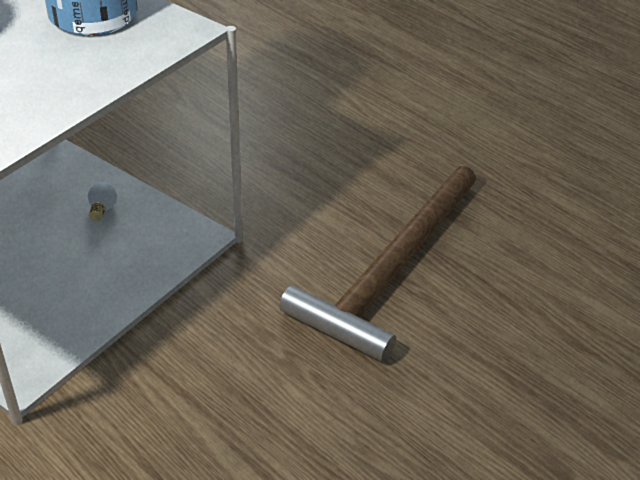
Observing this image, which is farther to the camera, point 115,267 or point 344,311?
point 115,267

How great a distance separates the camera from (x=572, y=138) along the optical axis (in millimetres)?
1146

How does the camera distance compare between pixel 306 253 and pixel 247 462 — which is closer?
pixel 247 462

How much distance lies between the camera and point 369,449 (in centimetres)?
82.1

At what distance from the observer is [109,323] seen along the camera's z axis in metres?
0.906

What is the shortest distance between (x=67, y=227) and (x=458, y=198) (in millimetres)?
403

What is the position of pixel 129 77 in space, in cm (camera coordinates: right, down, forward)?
(-15.0, -12.8, 78.1)

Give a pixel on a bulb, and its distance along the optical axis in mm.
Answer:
(101,199), 998 mm

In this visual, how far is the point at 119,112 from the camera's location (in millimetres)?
1160

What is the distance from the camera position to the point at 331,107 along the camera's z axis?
3.866 feet

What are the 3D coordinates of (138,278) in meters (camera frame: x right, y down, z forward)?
(-0.174, 0.037, 0.950)

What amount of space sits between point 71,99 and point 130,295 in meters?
0.238

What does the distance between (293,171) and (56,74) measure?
0.359 m

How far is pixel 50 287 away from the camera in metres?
0.938

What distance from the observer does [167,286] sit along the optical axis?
3.094 feet

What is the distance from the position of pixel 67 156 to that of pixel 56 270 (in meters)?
0.179

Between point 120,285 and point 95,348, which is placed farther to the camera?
point 120,285

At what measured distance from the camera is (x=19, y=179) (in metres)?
1.054
